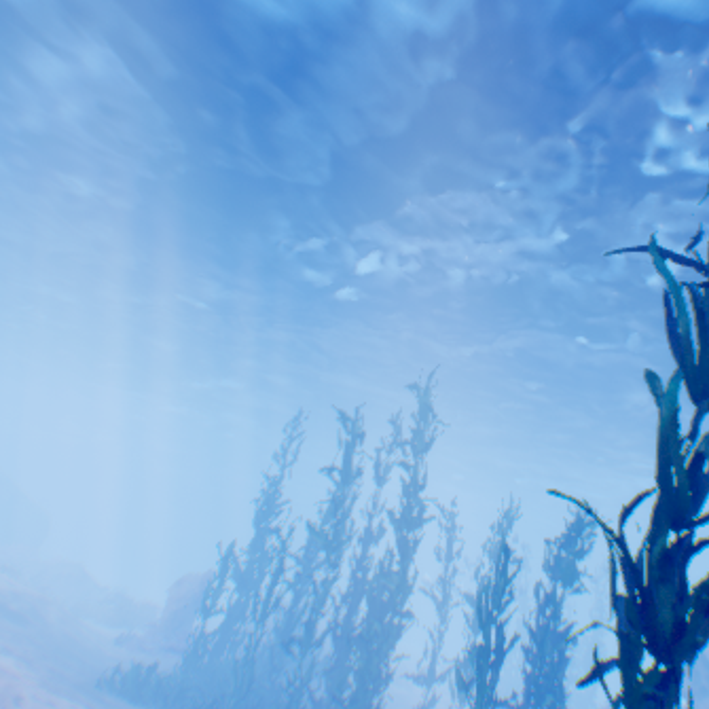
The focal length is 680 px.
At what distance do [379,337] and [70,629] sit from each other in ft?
45.7

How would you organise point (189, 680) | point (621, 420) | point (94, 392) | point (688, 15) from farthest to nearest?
point (94, 392) > point (621, 420) > point (189, 680) > point (688, 15)

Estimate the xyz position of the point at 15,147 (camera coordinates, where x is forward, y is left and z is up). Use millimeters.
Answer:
(21810, 9894, 6405)

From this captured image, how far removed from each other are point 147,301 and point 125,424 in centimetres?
4368

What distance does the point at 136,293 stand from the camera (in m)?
32.3

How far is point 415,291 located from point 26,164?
12.8m

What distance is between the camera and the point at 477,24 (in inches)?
449

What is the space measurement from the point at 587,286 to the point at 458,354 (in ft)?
30.9

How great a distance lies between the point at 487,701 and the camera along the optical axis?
1035 centimetres

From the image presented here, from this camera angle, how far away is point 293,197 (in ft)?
64.6

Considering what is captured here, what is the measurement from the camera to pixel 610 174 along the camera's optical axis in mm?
14178

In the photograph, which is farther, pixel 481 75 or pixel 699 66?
pixel 481 75

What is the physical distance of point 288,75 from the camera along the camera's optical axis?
1450 centimetres

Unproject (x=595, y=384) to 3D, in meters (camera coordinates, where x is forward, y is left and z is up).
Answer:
(27.11, -10.05, -1.18)

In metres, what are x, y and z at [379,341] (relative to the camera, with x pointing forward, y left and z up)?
(29.52, -1.28, 0.70)

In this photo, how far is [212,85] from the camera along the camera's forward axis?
15746 millimetres

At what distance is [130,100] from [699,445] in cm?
1673

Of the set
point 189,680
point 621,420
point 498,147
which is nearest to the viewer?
point 498,147

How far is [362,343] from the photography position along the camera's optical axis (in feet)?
99.8

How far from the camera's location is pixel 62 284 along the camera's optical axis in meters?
34.1

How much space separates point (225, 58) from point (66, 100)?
584 centimetres

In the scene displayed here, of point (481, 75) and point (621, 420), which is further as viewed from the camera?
point (621, 420)

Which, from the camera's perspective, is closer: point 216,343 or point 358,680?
point 358,680
